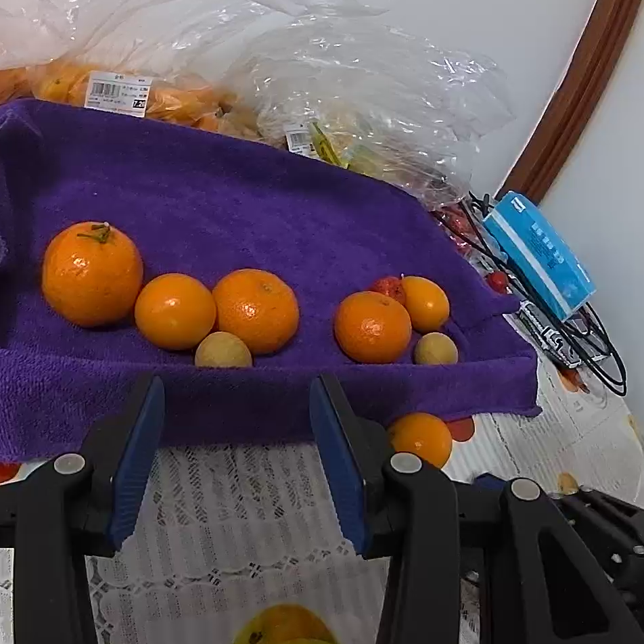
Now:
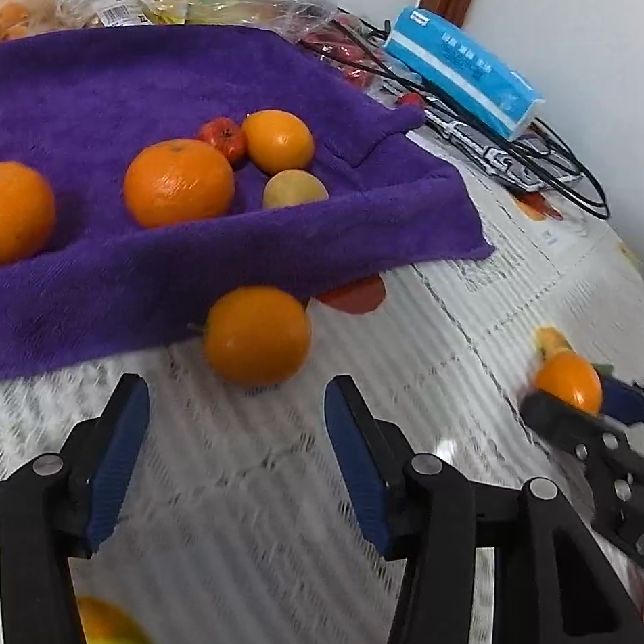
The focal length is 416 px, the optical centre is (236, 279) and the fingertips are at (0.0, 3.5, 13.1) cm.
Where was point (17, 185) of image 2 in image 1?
[285, 298]
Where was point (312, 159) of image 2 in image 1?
[444, 324]
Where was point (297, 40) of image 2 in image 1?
[431, 210]
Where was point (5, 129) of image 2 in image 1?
[210, 219]
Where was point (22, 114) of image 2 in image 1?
[222, 210]
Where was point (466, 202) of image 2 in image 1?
[533, 376]
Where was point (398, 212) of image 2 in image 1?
[499, 379]
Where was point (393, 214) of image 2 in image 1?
[496, 379]
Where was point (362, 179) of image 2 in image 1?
[469, 344]
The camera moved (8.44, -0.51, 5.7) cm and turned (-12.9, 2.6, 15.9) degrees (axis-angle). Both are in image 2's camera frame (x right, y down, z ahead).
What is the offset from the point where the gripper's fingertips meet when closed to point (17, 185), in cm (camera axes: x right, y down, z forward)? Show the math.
In image 1: (285, 298)
Lens distortion: too large to triangulate
Depth ≈ 12.9 cm
Right of the camera ≈ -7.7 cm
Down from the camera ≈ -3.3 cm
From the fingertips = (right, down, depth) - fingertips = (-7.7, -3.3, 12.9) - (0.0, 3.5, 13.1) = (-7.7, -6.8, -0.2) cm
Would closing now pinch that exact spot? no
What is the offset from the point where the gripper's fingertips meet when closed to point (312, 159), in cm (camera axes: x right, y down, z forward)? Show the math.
In image 1: (444, 324)
Lens distortion: too large to triangulate
Depth ≈ 19.9 cm
Right of the camera ≈ 3.8 cm
Down from the camera ≈ -6.0 cm
From the fingertips = (right, down, depth) - fingertips = (3.8, -6.0, 19.9) - (0.0, 3.5, 13.1) = (3.8, -9.5, 6.8) cm
Would closing now pinch that exact spot? no
